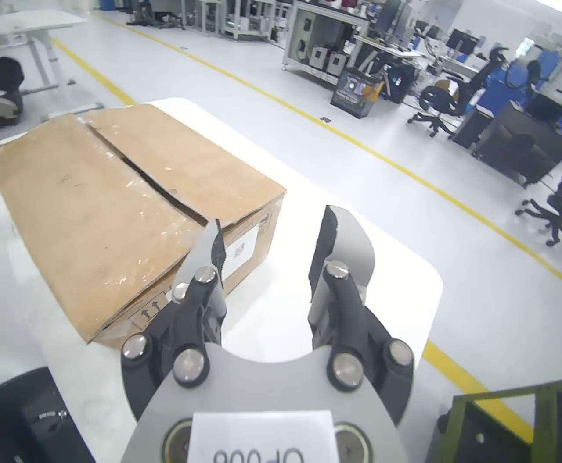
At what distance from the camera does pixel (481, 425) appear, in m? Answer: roughly 0.659m
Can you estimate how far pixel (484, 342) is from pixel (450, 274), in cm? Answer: roughly 40.6cm
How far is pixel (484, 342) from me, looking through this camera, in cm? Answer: roughly 102.6cm
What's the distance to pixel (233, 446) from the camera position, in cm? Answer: roughly 4.3cm
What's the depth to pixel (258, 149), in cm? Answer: roughly 62.4cm
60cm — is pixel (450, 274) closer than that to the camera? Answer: nope
